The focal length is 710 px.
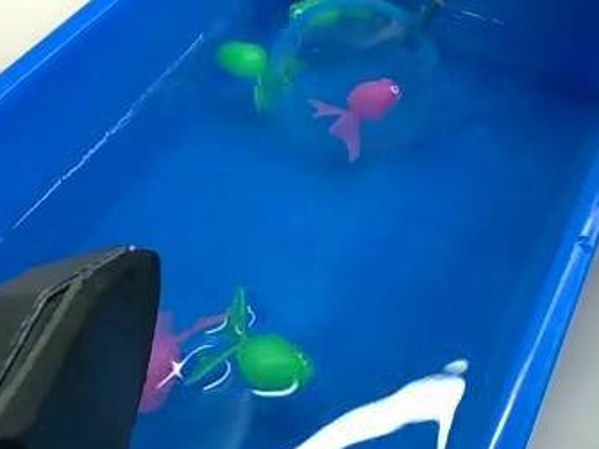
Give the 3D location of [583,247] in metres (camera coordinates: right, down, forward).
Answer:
(0.076, 0.006, 0.182)

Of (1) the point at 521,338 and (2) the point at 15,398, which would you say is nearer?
(2) the point at 15,398

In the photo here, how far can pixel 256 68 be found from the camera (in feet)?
0.98

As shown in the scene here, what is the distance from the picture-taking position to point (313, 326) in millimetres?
231

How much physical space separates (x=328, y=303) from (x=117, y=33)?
121 millimetres

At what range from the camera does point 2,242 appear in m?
0.24

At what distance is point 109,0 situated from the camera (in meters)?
0.25

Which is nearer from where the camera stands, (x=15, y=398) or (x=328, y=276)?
(x=15, y=398)

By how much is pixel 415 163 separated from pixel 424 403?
9.8 centimetres

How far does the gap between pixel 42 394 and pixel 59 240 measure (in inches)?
7.93

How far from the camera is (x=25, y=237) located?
0.815 ft

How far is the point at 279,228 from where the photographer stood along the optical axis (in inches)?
10.04

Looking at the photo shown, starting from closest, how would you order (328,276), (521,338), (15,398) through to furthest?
(15,398), (521,338), (328,276)

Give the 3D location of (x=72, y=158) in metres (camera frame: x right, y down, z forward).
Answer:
(-0.079, -0.023, 0.256)

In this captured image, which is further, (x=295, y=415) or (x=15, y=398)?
(x=295, y=415)

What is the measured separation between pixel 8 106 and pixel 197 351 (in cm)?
9.6

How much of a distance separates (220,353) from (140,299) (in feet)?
0.46

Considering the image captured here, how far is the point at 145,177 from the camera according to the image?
10.67 inches

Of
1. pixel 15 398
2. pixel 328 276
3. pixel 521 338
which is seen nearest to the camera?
pixel 15 398

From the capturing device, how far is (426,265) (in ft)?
0.80

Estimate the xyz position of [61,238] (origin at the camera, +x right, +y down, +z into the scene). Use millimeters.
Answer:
(-83, 5, 255)

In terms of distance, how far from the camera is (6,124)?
0.749 ft
